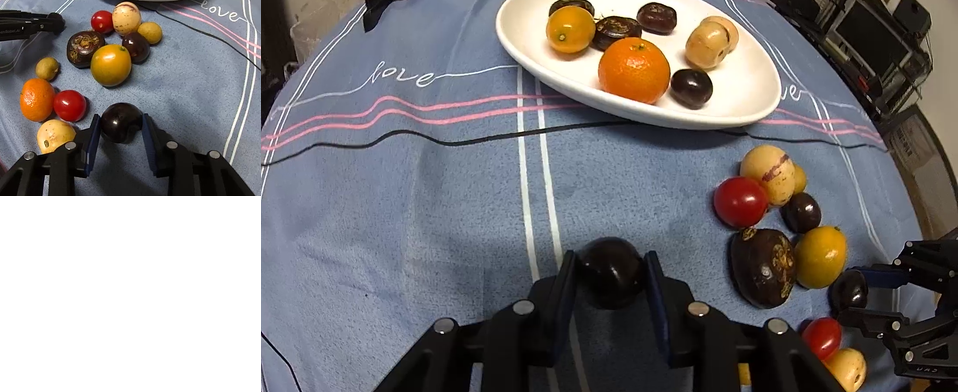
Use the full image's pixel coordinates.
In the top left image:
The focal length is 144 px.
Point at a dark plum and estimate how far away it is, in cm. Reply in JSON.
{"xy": [121, 126], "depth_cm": 10.7}
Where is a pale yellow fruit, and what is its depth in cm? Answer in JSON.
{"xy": [54, 136], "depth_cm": 10.0}
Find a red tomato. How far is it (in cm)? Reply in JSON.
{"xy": [70, 105], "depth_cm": 12.0}
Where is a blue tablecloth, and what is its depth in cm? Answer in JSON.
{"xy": [194, 81], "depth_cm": 13.5}
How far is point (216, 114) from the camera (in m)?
0.12
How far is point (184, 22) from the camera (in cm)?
16.8
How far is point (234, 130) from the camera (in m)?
0.11
